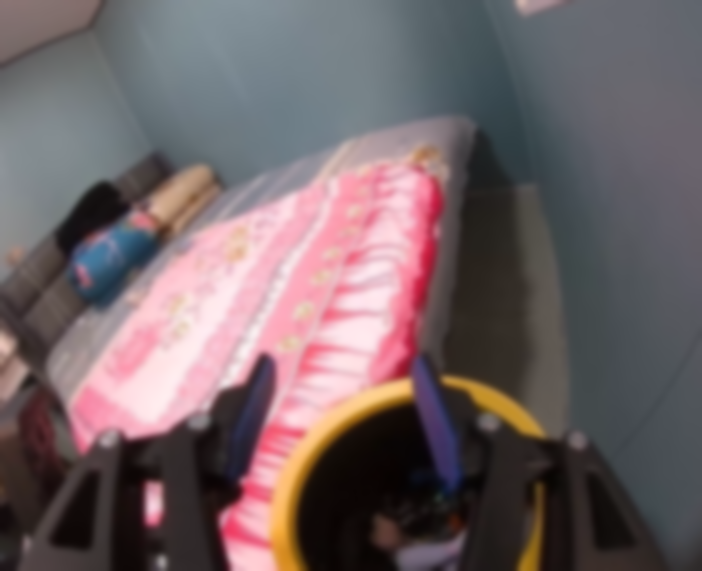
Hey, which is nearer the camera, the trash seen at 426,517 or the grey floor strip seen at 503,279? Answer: The trash
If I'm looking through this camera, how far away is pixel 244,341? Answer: 63.1 centimeters
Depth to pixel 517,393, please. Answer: 75.3 centimeters
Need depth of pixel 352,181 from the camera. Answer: 93.3 centimeters
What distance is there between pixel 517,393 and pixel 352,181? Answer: 78.5 centimeters
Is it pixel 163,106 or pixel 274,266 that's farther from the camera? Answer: Pixel 163,106
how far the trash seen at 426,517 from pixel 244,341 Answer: 47.9 centimeters
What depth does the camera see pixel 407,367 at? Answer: 48.3 centimeters
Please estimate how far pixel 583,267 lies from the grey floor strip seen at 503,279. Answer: 55.7 centimeters
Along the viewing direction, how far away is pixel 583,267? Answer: 53.5 centimeters
